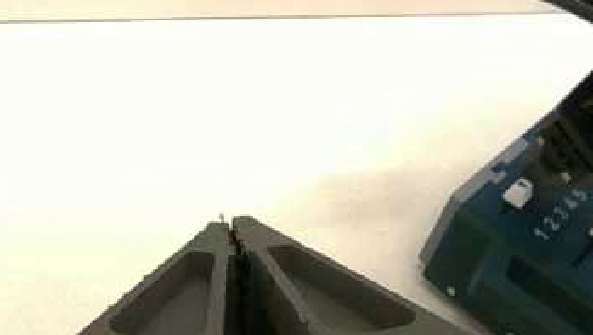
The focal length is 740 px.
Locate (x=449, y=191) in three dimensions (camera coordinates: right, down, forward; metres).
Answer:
(0.128, 0.019, 0.663)

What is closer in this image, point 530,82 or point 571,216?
point 571,216

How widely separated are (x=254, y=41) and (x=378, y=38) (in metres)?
0.14

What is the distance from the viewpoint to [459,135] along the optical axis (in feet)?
2.36

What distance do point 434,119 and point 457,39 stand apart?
15.5 centimetres

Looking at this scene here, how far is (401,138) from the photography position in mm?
702

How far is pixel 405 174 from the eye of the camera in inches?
26.28

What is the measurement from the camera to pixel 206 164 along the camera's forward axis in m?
0.63

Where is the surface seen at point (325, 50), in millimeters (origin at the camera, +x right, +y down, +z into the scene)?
(28, -124, 785)

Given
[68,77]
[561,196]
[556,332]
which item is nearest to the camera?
[556,332]

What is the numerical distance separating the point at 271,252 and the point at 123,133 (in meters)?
0.55

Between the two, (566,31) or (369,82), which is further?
(566,31)

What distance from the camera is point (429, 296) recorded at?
0.58m

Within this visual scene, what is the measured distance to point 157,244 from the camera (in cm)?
56.7

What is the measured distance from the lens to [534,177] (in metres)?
0.57

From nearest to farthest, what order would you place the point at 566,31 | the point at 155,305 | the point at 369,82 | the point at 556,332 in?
the point at 155,305 → the point at 556,332 → the point at 369,82 → the point at 566,31

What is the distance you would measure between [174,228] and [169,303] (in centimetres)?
48.9

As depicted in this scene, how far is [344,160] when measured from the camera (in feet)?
2.19

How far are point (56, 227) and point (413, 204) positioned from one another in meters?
0.29

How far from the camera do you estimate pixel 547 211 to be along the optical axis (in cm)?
55.5

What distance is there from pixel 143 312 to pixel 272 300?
0.02m

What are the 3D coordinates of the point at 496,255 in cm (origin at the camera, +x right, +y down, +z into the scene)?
(13.3, 5.9, 53.2)

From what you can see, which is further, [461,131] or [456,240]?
[461,131]
